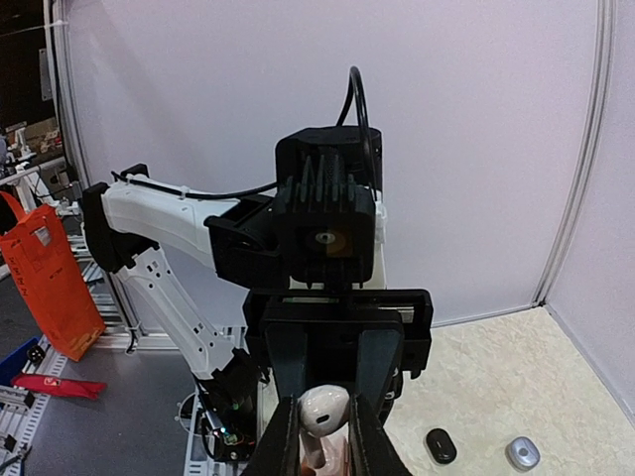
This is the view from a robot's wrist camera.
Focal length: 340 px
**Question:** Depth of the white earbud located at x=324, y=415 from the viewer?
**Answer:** Depth: 8.8 centimetres.

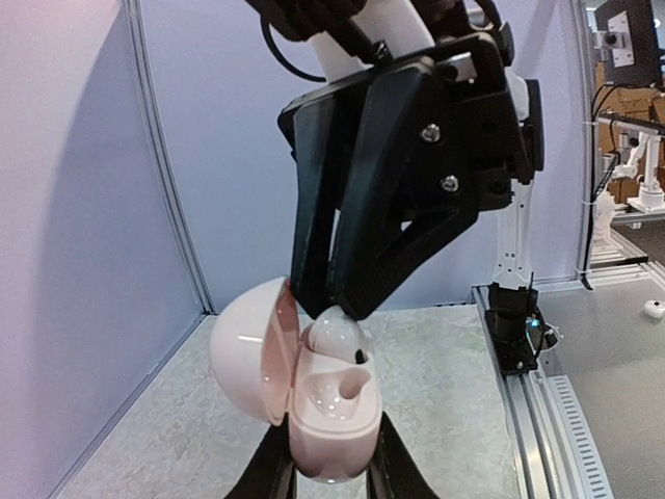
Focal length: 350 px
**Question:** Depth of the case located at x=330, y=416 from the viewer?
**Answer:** Depth: 6.7 centimetres.

